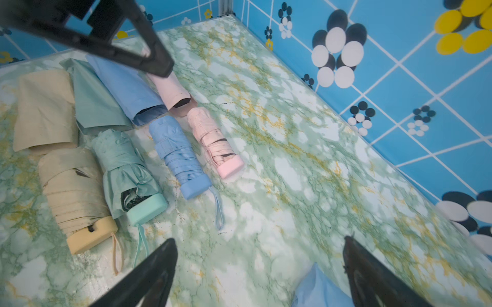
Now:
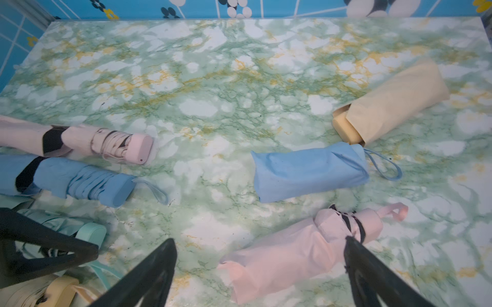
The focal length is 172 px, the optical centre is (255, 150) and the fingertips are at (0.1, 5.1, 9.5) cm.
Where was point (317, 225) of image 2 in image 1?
out of view
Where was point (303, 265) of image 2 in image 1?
out of view
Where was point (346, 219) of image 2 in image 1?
out of view
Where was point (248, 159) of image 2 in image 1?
[301, 257]
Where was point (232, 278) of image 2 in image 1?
out of view
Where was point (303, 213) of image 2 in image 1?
out of view
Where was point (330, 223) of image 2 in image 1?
out of view
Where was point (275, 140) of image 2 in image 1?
[330, 261]
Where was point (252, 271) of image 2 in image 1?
out of view
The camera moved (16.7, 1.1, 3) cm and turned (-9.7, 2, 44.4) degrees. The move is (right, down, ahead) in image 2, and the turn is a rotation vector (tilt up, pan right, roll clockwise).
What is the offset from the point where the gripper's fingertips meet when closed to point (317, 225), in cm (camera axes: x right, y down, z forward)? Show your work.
Match in image 1: out of view, so can't triangulate
Estimated depth: about 22.2 cm
Right of the camera: about 8.0 cm
Down from the camera: about 9.1 cm
From the fingertips = (right, down, depth) - fingertips = (8.0, 9.1, 22.2) - (0.1, 5.1, 9.5) = (7.9, 4.0, 12.7) cm
Between the fingers? no
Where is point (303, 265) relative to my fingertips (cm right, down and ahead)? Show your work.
Match in image 1: out of view, so can't triangulate
Estimated depth: about 20.3 cm
Right of the camera: about 5.6 cm
Down from the camera: about 12.7 cm
From the fingertips = (right, down, depth) - fingertips = (5.6, 12.7, 20.3) - (0.1, 5.1, 9.5) = (5.5, 7.6, 10.8) cm
Between the fingers? no
